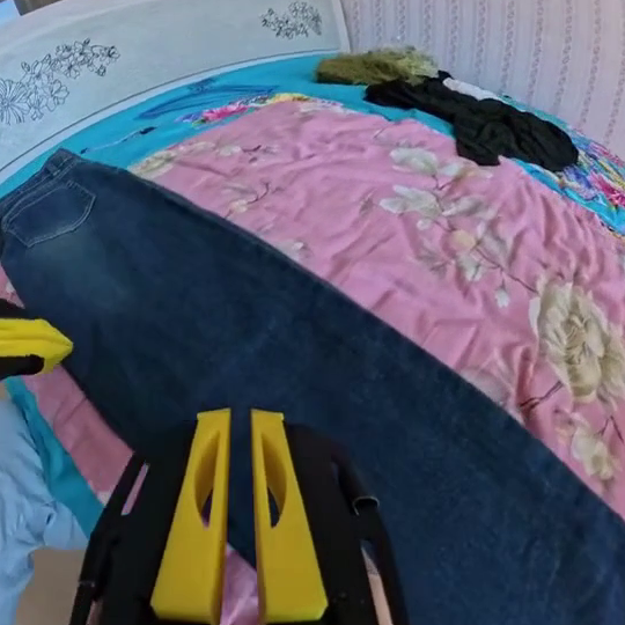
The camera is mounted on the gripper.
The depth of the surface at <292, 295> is 297 mm.
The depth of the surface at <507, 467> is 198 mm.
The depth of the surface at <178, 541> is 55 mm.
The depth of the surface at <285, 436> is 97 mm.
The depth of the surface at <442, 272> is 372 mm.
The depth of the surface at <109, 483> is 202 mm.
